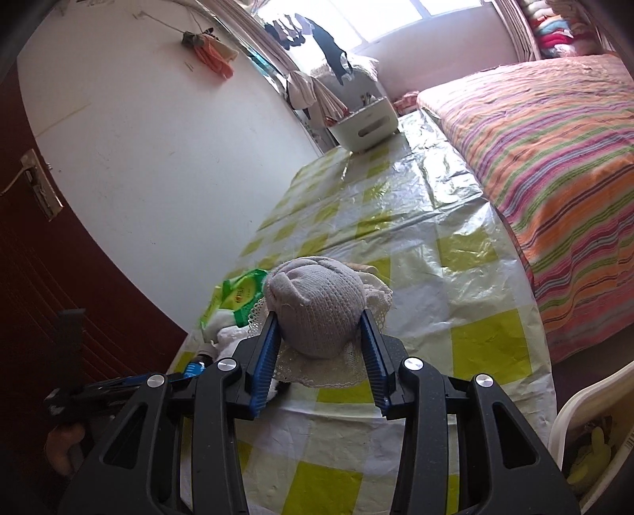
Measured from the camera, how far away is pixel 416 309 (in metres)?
0.200

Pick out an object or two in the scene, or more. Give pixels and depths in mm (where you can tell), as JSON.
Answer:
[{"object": "striped bed", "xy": [554, 158]}, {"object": "green wrapper", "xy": [237, 294], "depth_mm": 362}, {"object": "white bin", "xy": [587, 435]}]

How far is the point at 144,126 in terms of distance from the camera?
60.5cm

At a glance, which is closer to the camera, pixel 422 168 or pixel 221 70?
pixel 422 168

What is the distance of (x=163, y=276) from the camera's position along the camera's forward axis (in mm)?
608

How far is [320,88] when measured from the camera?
145.6 centimetres

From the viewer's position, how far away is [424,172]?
14.79 inches

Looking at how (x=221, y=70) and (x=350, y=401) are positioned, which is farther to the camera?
(x=221, y=70)

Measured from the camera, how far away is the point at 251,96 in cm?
114.8

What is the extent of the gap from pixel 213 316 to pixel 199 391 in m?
0.275

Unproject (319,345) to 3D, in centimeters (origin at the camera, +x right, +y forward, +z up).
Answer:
(0.0, 11.4, -4.2)

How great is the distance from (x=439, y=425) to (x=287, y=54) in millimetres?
1993

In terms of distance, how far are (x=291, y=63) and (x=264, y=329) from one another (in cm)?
190.5

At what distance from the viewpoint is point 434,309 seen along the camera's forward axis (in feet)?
0.617

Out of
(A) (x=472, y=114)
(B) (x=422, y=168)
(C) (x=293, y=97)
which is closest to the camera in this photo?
(B) (x=422, y=168)

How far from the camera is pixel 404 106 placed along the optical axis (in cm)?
179.8

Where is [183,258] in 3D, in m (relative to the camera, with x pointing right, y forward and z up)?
(-0.423, 0.678, 0.004)

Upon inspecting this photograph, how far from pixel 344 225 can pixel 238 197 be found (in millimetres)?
672
